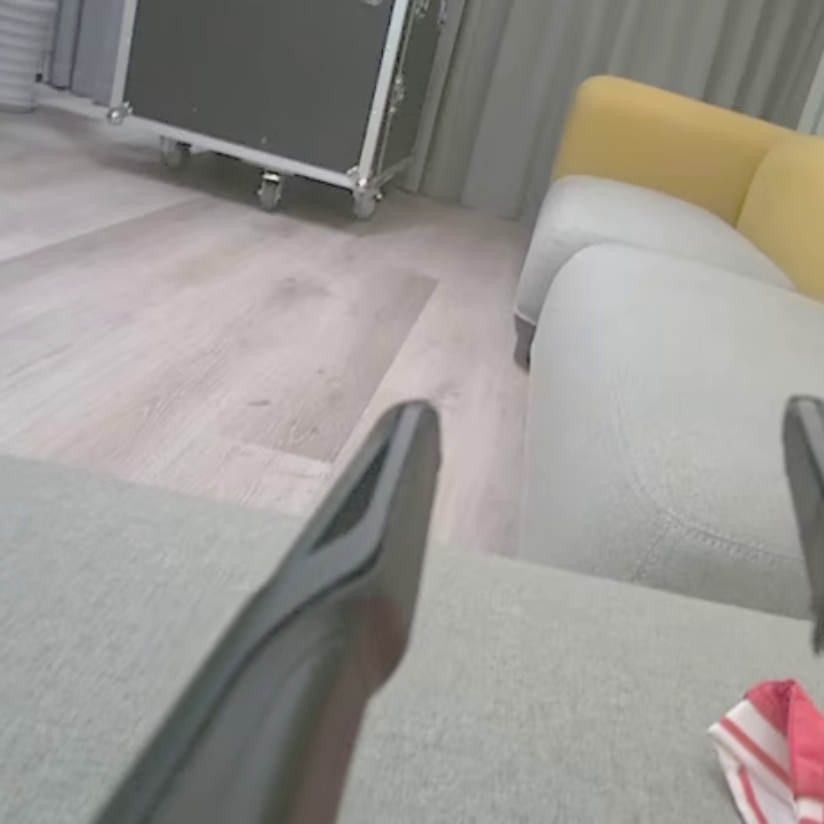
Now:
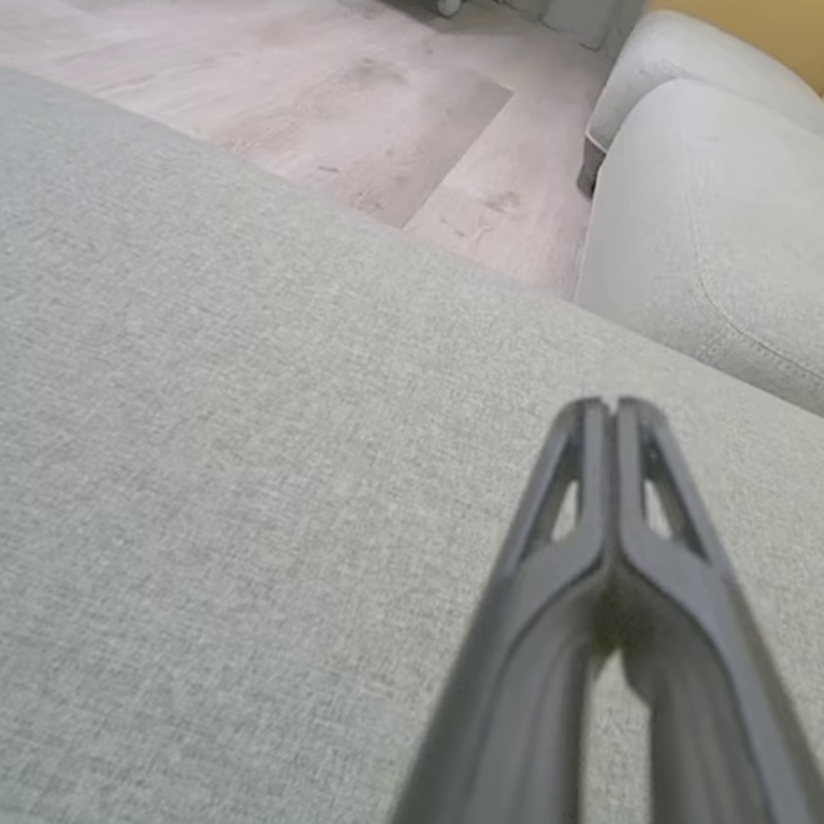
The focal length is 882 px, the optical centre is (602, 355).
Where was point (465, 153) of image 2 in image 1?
[397, 354]
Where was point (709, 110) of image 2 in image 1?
[623, 275]
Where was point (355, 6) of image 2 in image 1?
[271, 227]
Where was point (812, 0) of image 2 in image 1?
[706, 141]
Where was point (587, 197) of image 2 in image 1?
[524, 372]
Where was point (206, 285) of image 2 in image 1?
[58, 685]
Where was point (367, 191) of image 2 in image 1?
[301, 417]
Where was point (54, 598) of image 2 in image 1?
out of view
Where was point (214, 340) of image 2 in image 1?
[64, 763]
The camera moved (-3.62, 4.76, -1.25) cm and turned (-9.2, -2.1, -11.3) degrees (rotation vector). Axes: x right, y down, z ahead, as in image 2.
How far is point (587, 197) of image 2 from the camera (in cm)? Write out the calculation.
In image 1: (524, 372)
Lens distortion: small
Without the rotation = (524, 372) rotated by (9.2, 2.1, 11.3) degrees = (568, 218)
Shift in y = 218 − 197 = 21 px
Pixels from centre = 218 − 355 = -137 px
Depth = (focal length × move down − pixels from centre × move ahead) ÷ shift = (882 × 4.76 − (-137) × (-1.25)) ÷ 21 = (4198.32 − 171.25) ÷ 21 = 4027.07 ÷ 21 = 191.8 cm
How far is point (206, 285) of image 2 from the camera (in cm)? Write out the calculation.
In image 1: (58, 685)
Lens distortion: too large to triangulate
Depth by eye ≈ 29.3 cm
